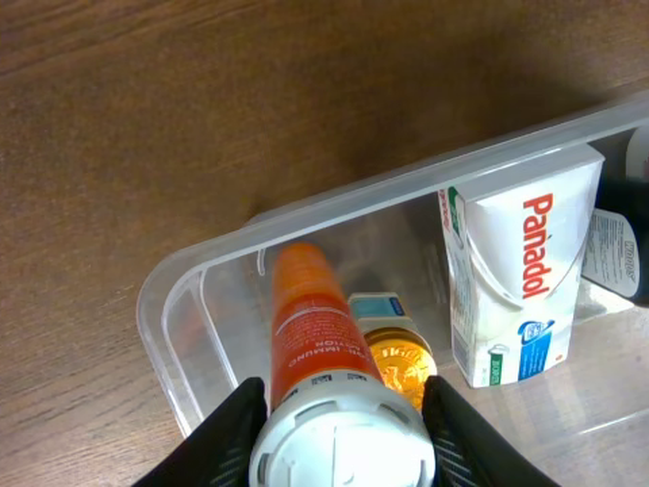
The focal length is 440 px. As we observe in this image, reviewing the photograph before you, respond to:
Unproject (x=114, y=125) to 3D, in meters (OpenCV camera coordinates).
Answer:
(-0.097, -0.055, 0.209)

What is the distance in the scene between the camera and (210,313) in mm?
230

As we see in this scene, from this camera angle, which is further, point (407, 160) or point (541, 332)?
point (407, 160)

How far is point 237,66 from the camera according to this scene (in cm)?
20.4

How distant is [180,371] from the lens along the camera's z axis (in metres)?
0.129

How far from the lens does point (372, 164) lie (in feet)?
0.706

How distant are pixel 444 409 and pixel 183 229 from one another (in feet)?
0.572

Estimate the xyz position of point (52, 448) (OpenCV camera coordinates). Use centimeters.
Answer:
(-14.7, 11.1, 24.5)

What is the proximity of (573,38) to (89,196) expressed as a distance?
9.67 inches

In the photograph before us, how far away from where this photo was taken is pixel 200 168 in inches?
8.42

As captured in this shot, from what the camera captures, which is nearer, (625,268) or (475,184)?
(475,184)

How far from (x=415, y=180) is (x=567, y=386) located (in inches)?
7.84

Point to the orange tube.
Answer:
(307, 318)

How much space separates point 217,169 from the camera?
214 millimetres

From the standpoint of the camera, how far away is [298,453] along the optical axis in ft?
0.236

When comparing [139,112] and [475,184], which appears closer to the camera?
[475,184]

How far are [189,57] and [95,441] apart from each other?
0.207 meters

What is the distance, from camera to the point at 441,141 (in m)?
0.214
